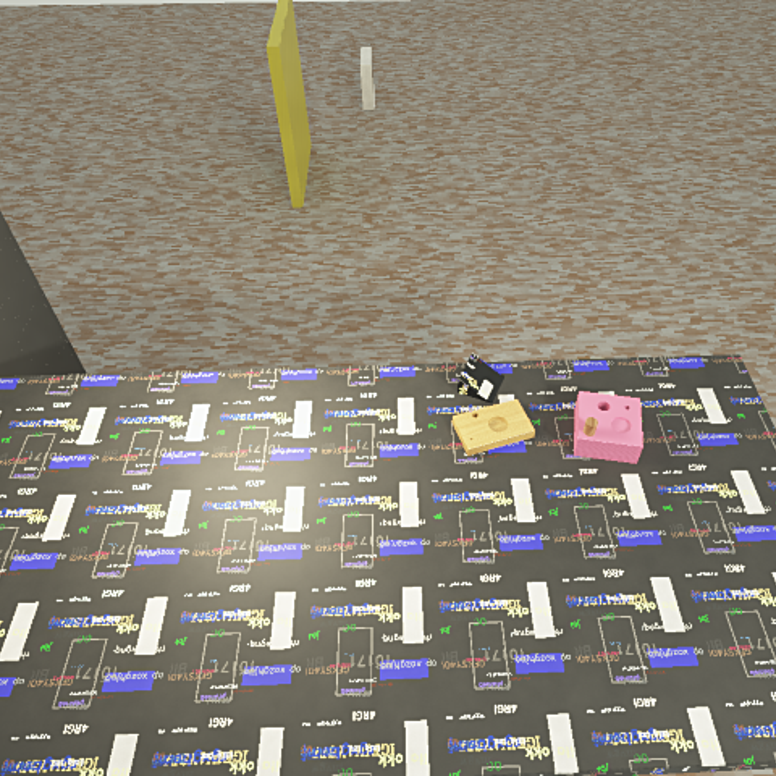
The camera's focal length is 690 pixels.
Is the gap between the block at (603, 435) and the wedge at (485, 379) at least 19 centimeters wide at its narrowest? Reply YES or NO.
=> NO
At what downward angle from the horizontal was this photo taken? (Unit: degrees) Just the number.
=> 48
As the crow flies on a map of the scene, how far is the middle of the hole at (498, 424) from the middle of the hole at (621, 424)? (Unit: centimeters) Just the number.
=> 18
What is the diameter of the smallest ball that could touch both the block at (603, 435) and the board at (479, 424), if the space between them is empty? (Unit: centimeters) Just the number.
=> 6
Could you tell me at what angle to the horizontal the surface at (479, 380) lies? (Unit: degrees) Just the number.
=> 28
